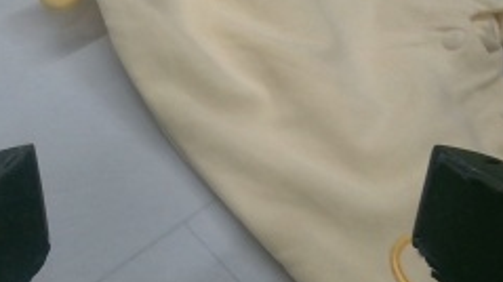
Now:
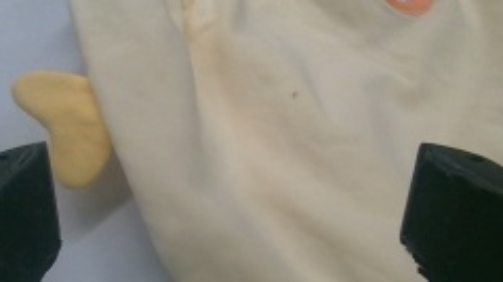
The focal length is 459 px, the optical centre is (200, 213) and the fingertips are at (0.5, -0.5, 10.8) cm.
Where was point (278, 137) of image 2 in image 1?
out of view
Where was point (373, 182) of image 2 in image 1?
[298, 17]
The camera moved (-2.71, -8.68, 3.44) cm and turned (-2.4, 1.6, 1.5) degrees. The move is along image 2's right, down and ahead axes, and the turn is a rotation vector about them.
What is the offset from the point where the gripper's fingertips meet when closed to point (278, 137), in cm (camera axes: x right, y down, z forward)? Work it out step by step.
Same point in image 1: out of view, so can't triangulate
Depth ≈ 18.1 cm
Right of the camera = (x - centre x) · depth / focal length = (278 - 200) · 18.1 / 459 = 3.1 cm
Down from the camera = (y - centre y) · depth / focal length = (137 - 213) · 18.1 / 459 = -3.0 cm
Offset = (right, down, depth) - fingertips = (3.1, -3.0, 18.1) - (0.5, -0.5, 10.8) = (2.6, -2.5, 7.3) cm
Between the fingers? no
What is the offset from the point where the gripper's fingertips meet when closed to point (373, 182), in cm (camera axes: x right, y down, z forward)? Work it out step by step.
Same point in image 1: (298, 17)
Lens distortion: small
With the camera's turn undone = (298, 17) rotated by (2.4, -1.6, -1.5) degrees = (281, -7)
Disparity in y = -7 - 182 = -189 px
Pixels from centre = -7 - 213 = -220 px
Depth = (focal length · move down - pixels from centre · move ahead) / disparity = (459 · (-8.68) - (-220) · 3.44) / (-189) = (-3984.12 - (-756.8)) / (-189) = -3227.32 / (-189) = 17.1 cm
Right of the camera = (x - centre x) · depth / focal length = (373 - 200) · 17.1 / 459 = 6.4 cm
Down from the camera = (y - centre y) · depth / focal length = (182 - 213) · 17.1 / 459 = -1.2 cm
Offset = (right, down, depth) - fingertips = (6.4, -1.2, 17.1) - (0.5, -0.5, 10.8) = (5.9, -0.7, 6.3) cm
Between the fingers? no
